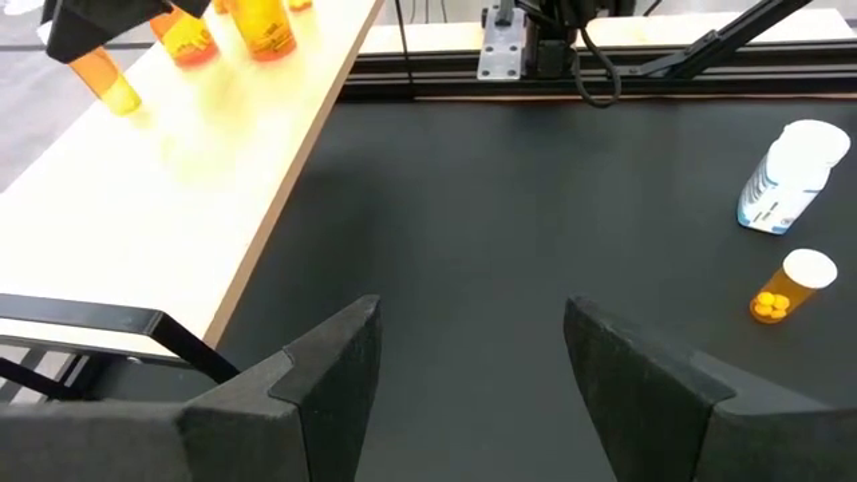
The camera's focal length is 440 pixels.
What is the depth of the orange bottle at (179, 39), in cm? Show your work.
Actual size: about 3.6 cm
Edges: (166, 48), (204, 23)
Size in pixels = sqrt((204 - 166)^2 + (48 - 23)^2) = 45 px
Distance from the camera = focal length * actual size / size in pixels = 440 * 3.6 / 45 = 35.2 cm
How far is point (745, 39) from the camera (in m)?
0.45
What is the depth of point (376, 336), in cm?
9.9
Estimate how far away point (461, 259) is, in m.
0.39
